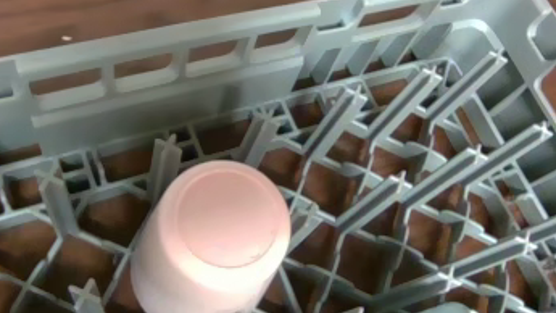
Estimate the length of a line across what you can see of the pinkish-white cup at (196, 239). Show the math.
Physical size ≈ 5.7 cm
Edge pixels: (152, 212), (268, 285)
Size in the image = sqrt((268 - 152)^2 + (285 - 212)^2) = 137 px
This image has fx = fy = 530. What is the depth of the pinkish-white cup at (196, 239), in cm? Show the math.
Depth = focal length * physical size / size in the image = 530 * 5.7 / 137 = 22.1 cm
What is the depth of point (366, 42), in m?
0.35
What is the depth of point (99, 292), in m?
0.29
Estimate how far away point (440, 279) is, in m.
0.25
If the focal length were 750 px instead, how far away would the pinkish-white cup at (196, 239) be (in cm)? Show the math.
Depth = focal length * physical size / size in the image = 750 * 5.7 / 137 = 31.2 cm
